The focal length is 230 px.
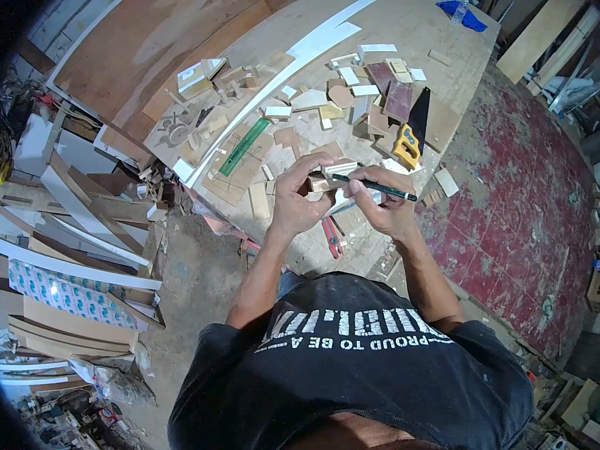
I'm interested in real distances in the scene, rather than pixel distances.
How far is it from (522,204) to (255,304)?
6.717 ft

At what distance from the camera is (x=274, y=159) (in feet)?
2.57

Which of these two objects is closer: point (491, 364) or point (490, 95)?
point (491, 364)

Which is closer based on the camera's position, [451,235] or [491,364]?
[491,364]

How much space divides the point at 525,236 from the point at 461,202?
0.73 meters

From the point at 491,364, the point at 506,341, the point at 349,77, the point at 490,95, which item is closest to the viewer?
the point at 491,364

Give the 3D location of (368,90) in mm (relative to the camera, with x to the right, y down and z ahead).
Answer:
(258, -539, 774)

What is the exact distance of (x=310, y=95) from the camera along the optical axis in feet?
2.51

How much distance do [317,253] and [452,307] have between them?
0.48 m

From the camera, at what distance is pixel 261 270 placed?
36.6 centimetres

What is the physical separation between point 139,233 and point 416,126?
1.99 m

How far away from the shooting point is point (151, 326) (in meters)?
1.51

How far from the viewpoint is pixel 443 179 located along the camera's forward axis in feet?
4.12

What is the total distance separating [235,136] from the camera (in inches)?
32.04

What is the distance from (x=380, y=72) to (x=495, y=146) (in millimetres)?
1338

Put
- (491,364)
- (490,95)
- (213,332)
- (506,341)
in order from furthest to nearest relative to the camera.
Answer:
(490,95)
(506,341)
(213,332)
(491,364)

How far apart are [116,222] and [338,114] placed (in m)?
1.75

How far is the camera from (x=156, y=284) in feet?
5.14

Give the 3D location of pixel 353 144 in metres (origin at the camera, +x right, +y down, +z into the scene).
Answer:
(0.185, -0.287, 0.769)

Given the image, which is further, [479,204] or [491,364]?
[479,204]

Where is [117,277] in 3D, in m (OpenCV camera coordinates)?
(-1.372, 0.365, 1.284)

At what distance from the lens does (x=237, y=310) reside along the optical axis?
1.214 ft

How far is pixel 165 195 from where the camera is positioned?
160.4 centimetres
